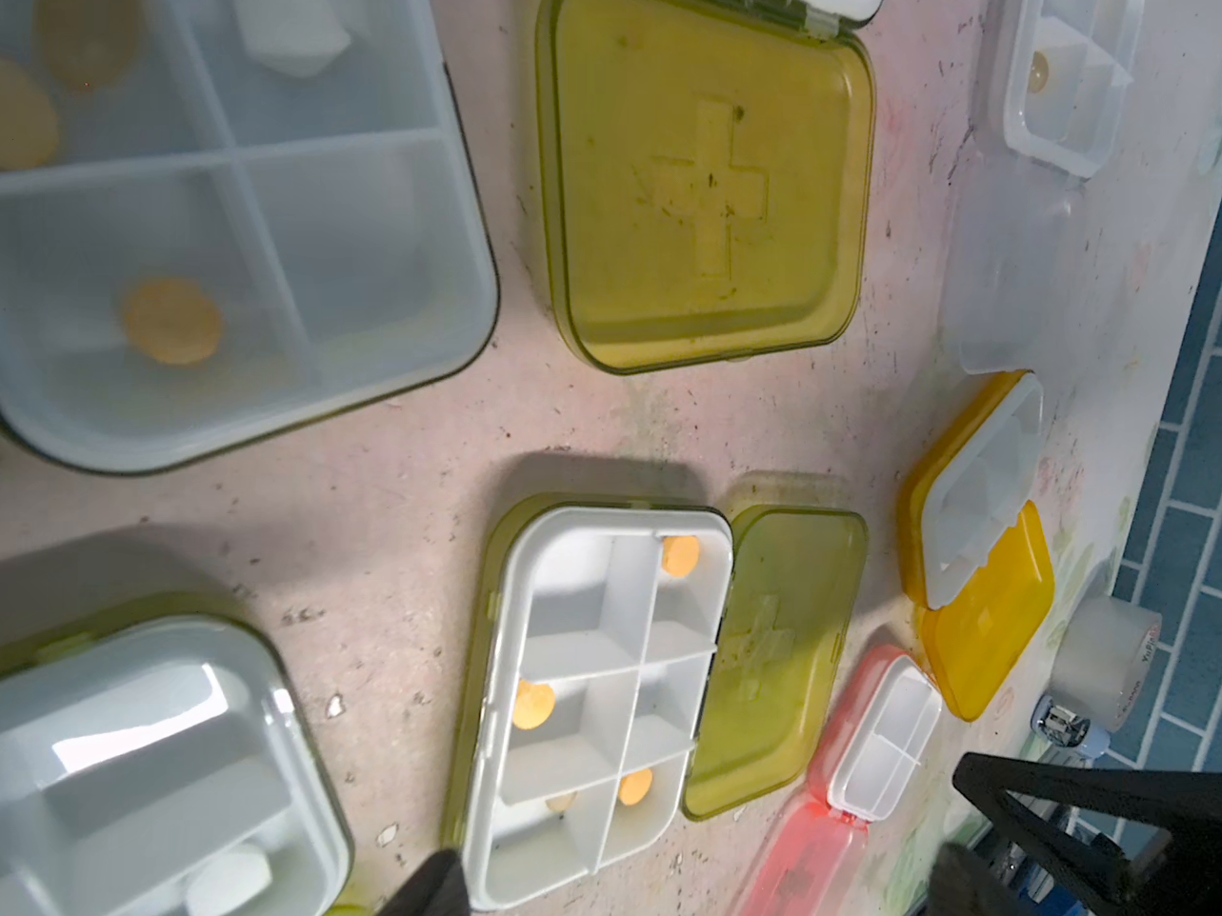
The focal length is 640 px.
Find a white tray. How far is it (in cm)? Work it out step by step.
Location: (607, 628)
Edges: (568, 880), (626, 511)
Span in the image = sqrt((626 - 568)**2 + (880 - 511)**2) = 374 px
Physical span ~ 9.4 cm
Depth = focal length * physical span / span in the image = 640 * 9.4 / 374 = 16.1 cm
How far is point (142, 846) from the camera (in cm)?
10.2
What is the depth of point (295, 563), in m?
0.115
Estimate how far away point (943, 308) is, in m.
0.240
